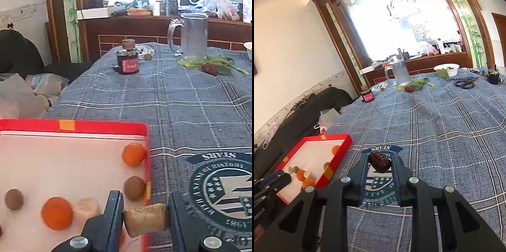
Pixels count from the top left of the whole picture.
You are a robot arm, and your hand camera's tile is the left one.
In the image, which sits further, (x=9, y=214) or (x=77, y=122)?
(x=77, y=122)

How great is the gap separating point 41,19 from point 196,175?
5.849ft

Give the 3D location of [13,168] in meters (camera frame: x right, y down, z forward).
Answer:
(-0.156, 0.056, 0.296)

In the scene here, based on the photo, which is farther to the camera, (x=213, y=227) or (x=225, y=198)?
(x=225, y=198)

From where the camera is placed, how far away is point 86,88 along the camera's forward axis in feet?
1.741

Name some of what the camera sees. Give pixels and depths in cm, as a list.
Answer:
- pale cork-like chunk (145, 221): 10.8 cm
- red tray (26, 125): 36.7 cm

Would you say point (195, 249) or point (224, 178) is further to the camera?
point (224, 178)

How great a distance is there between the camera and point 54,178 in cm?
28.3

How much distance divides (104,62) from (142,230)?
2.046ft

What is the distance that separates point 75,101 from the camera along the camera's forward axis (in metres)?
0.473

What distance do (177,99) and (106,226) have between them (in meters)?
0.405

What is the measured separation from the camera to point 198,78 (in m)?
0.552

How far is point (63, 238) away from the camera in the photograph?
0.203 m

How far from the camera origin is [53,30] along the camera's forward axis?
1.486 meters

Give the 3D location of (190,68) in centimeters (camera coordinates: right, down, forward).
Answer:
(17.6, -16.0, 62.0)

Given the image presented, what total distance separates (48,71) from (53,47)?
265 mm

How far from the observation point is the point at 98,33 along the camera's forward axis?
1.363 meters

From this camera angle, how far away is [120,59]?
60.2 centimetres
